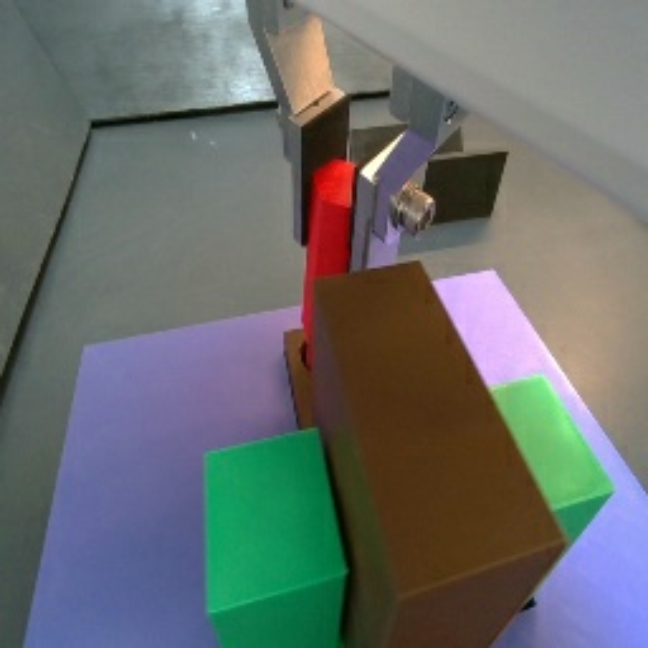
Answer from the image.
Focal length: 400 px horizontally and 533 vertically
Q1. What is the distance between the camera and the surface at column 289, row 317? Measure in cm.
A1. 21.1 cm

Q2. does the surface at column 365, row 598 sit further than 3 cm away from the lens
(yes/no)
A2. yes

Q3. Estimate depth: the surface at column 575, row 299. Measure in cm.
A3. 30.5 cm

Q4. Does the camera see the surface at column 439, row 431 from a shorter distance than the surface at column 239, row 348? (yes/no)
A4. yes

Q5. How far back from the lens is the surface at column 178, row 446? Measure in cm.
A5. 16.6 cm

Q6. What's the camera's distance to the surface at column 208, row 568? Measure in cm.
A6. 8.7 cm

Q7. How far do you reckon the surface at column 208, row 568 is from the surface at column 575, row 299? Measure in cm.
A7. 31.8 cm

